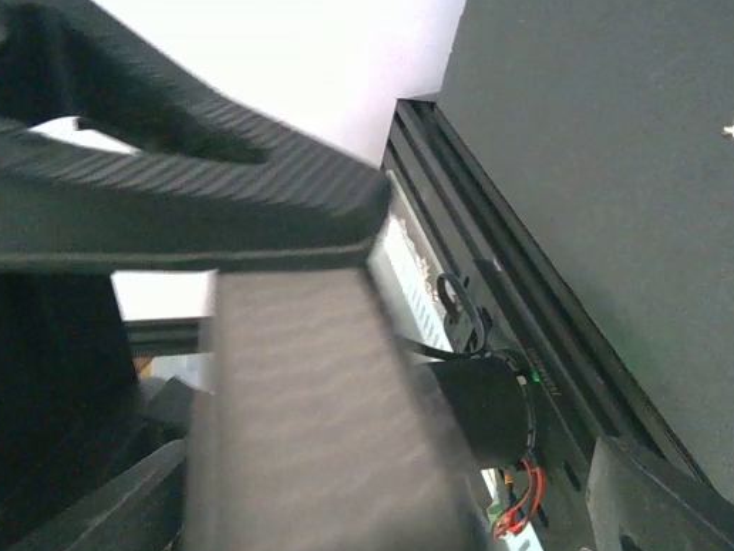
The surface at column 22, row 36 lies at roughly 8.4 centimetres from the camera.
Checking the surface at column 622, row 12 against the surface at column 4, row 259, the farther from the camera turns out to be the surface at column 622, row 12.
Seen from the camera, the surface at column 643, row 191 lies at a depth of 24.3 centimetres.
Between the surface at column 572, row 294 and the surface at column 144, row 32, the one lying at greater depth is the surface at column 144, row 32.
From the viewpoint of this photo, the surface at column 562, row 345 is 29.8 centimetres away.
